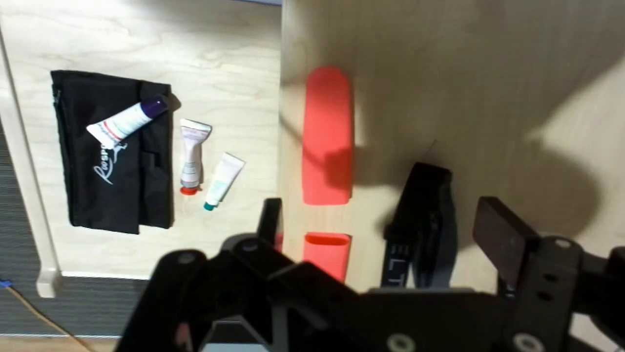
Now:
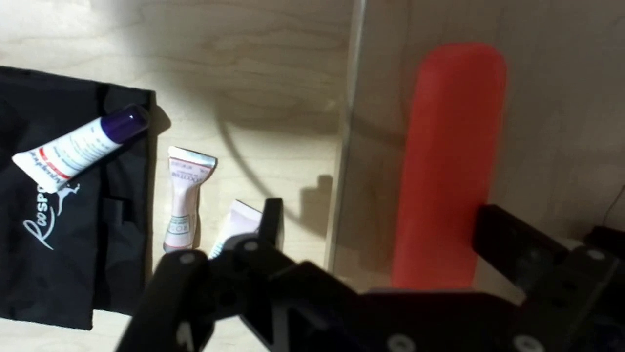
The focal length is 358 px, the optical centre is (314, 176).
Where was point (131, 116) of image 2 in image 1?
[158, 102]
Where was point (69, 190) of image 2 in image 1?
[120, 147]
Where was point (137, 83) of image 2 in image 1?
[159, 80]
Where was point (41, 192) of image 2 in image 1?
[103, 149]
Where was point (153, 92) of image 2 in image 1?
[169, 85]
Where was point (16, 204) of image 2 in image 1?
[89, 156]
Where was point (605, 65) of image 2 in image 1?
[413, 76]
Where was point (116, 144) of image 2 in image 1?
[149, 119]
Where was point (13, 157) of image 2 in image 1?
[87, 127]
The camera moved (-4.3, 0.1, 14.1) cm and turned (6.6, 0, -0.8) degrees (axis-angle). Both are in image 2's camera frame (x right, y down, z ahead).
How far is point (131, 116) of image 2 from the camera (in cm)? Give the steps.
Match in image 1: (158, 102)
Lens distortion: small
Without the rotation = (158, 102) rotated by (-6.6, 0, 0.8) degrees = (161, 142)
Parallax in x = 161 - 131 = 30 px
Pixels from centre = 161 - 314 = -153 px
Depth = (focal length * move right - pixels from centre * move ahead) / parallax = (358 * (-4.3) - (-153) * 14.1) / 30 = (-1539.4 - (-2157.3)) / 30 = 617.9 / 30 = 20.6 cm
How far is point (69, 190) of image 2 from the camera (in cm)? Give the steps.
Match in image 1: (120, 147)
Lens distortion: small
Without the rotation = (120, 147) rotated by (-6.6, 0, 0.8) degrees = (121, 186)
Parallax in x = 121 - 69 = 52 px
Pixels from centre = 121 - 314 = -193 px
Depth = (focal length * move right - pixels from centre * move ahead) / parallax = (358 * (-4.3) - (-193) * 14.1) / 52 = (-1539.4 - (-2721.3)) / 52 = 1181.9 / 52 = 22.7 cm
